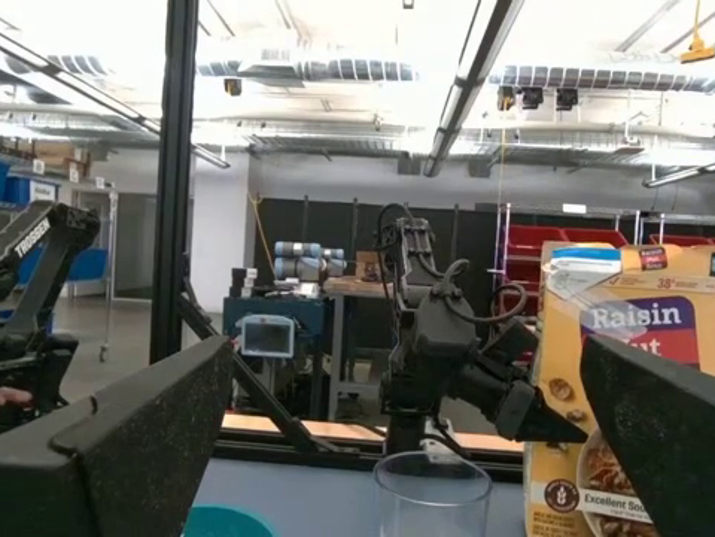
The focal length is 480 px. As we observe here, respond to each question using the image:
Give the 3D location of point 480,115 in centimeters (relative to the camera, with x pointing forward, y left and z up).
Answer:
(463.0, -118.6, 147.4)

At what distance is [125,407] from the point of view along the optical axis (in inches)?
2.72

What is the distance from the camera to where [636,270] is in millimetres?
487

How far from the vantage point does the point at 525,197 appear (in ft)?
16.73

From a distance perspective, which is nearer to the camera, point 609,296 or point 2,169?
point 609,296

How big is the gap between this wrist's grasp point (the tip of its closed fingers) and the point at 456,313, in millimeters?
417

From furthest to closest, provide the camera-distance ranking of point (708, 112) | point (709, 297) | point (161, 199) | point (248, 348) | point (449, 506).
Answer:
point (708, 112) > point (248, 348) > point (161, 199) > point (709, 297) > point (449, 506)

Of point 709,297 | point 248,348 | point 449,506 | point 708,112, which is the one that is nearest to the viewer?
point 449,506

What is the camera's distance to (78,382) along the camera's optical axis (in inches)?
136.10

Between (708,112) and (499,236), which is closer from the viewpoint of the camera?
(499,236)

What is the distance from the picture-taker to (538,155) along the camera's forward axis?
16.040 ft

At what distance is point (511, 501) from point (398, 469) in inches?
12.33

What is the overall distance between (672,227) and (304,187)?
3597 millimetres

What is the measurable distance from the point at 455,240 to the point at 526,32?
1.64m

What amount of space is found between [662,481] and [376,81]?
4229mm

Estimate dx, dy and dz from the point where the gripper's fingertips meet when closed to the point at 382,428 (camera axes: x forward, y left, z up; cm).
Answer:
(69.3, -3.1, -24.9)

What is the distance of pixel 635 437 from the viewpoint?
8.7 centimetres

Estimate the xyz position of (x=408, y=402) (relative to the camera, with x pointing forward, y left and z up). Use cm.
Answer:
(66.5, -7.1, -18.5)

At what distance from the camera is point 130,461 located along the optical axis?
0.07 m

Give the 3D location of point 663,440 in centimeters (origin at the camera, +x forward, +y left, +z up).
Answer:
(8.0, -5.2, -2.9)

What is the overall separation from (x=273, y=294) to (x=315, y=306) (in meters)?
0.31

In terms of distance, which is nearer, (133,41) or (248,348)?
(248,348)

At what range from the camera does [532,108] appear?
4385mm

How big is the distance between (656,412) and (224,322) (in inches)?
112.82

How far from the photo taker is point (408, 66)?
12.601 feet

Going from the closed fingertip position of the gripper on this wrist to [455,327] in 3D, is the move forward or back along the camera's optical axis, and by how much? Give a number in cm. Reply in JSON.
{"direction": "forward", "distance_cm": 39.6}

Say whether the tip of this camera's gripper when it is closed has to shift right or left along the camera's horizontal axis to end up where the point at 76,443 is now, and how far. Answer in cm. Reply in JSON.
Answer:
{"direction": "left", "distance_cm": 4.5}
